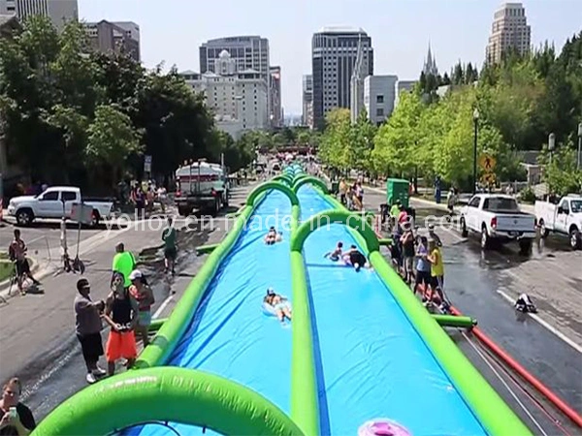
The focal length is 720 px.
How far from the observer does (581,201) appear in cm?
2680

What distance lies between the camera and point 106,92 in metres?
48.9

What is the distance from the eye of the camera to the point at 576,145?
2571 inches

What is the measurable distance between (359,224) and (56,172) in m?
30.6

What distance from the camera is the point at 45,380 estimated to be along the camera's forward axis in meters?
11.5

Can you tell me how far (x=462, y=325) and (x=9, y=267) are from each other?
12.6 metres

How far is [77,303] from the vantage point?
10.8m

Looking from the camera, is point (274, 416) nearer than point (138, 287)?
Yes

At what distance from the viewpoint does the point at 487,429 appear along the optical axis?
25.0ft

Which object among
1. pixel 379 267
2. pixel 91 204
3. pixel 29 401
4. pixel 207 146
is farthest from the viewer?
pixel 207 146

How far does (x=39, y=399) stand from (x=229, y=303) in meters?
3.84

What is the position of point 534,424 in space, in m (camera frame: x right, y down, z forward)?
(3.25, 2.76, 9.63)

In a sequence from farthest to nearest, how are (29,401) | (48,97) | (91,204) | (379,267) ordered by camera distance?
(48,97) → (91,204) → (379,267) → (29,401)

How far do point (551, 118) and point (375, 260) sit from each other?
65.7 m

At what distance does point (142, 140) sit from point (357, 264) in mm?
38085

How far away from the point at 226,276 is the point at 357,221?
11.0 feet

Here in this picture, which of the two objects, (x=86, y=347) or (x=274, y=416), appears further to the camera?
(x=86, y=347)

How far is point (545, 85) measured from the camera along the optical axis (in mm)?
78250

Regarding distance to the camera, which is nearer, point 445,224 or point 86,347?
point 86,347

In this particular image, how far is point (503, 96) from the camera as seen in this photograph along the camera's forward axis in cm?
7169

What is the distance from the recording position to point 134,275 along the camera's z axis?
11953mm

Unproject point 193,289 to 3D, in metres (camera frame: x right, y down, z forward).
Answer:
(-1.82, 1.33, 13.52)

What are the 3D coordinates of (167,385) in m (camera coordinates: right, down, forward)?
(-0.76, 1.03, 4.43)
